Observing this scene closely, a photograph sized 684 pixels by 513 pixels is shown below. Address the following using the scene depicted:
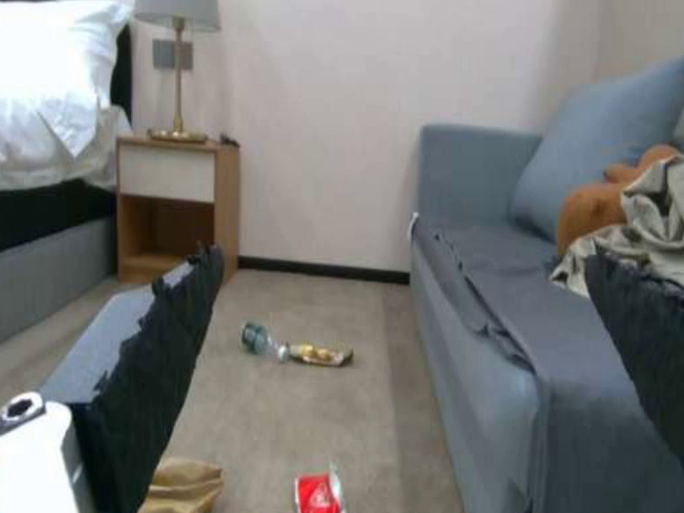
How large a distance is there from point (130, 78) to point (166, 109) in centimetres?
18.1

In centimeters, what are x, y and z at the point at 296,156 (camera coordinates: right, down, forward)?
(-20.7, -34.8, 202.8)

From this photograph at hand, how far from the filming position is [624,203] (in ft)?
2.951

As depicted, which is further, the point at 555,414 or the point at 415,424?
the point at 415,424

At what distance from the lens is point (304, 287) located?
6.338 ft

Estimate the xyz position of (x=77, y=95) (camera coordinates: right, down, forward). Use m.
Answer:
(-0.850, -0.389, 1.446)

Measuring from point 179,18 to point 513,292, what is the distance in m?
1.450

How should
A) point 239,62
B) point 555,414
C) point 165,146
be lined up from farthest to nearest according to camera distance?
point 239,62 → point 165,146 → point 555,414

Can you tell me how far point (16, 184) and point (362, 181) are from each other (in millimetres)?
1264

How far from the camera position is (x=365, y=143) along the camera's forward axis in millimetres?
2000

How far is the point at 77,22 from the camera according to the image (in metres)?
1.797

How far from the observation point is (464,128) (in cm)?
183.8

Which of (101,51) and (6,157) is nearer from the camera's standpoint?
(6,157)

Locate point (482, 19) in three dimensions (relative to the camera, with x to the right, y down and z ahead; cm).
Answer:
(62.6, -79.1, 189.3)

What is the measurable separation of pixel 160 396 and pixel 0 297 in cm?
147.7

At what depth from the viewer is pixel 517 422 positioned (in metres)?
0.546

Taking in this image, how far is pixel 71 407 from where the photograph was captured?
0.209 feet

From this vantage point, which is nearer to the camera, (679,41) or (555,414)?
(555,414)

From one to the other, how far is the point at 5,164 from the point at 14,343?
373 mm

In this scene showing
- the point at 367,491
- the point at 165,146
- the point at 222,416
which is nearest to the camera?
the point at 367,491

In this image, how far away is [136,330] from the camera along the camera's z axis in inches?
3.02

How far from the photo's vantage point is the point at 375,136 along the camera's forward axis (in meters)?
1.992

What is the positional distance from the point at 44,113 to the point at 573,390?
5.003 ft
